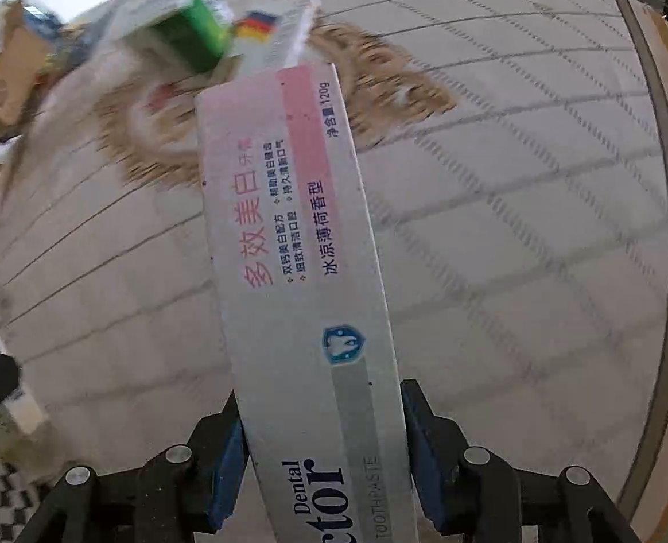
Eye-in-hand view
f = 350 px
Q1. What's the distance from my viewpoint to the surface at (x=269, y=417)? In cm, please.
A1. 9.1

Q2. need distance the surface at (x=269, y=417) to the surface at (x=554, y=384)
In cm, please.
A2. 18.4

Q3. What's the camera depth reading for the surface at (x=554, y=384)? In cm, please.
A3. 18.3

Q4. Measure how far the surface at (x=361, y=226) and the surface at (x=368, y=499) are from each other. In cm, please.
A4. 7.7

Q5. What's the distance from my viewpoint to the surface at (x=578, y=112)? In cm, please.
A5. 21.6

Q6. Estimate how far from the lens the surface at (x=441, y=8) is. In cm, please.
A6. 26.7

Q7. The surface at (x=368, y=499): less than 20 cm from camera?
A7. Yes

Q8. depth check: the surface at (x=383, y=74) beyond the surface at (x=361, y=226)?
A8. Yes

